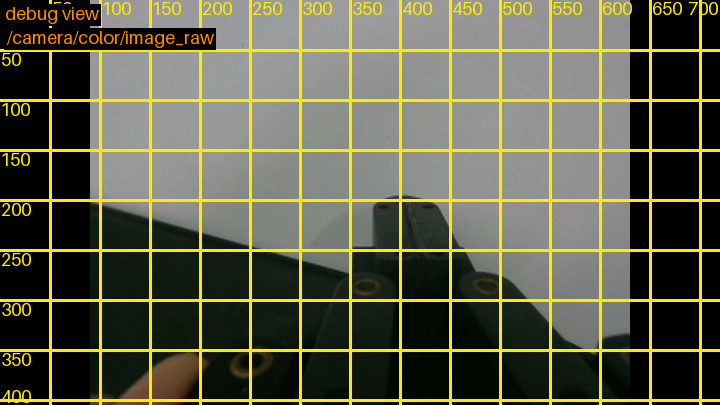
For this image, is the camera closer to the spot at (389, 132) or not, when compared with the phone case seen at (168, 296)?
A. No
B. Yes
A

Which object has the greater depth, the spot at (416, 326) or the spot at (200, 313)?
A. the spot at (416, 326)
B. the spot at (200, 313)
B

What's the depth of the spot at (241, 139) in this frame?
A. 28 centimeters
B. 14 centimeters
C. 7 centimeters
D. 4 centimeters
B

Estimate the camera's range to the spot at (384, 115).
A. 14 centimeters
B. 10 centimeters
A

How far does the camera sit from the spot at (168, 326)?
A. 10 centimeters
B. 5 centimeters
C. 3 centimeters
A

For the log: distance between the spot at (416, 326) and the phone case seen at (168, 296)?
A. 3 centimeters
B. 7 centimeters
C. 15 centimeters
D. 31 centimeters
B

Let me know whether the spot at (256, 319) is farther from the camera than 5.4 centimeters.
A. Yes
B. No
A

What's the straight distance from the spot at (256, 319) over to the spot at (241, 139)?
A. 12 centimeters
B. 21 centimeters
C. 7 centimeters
C

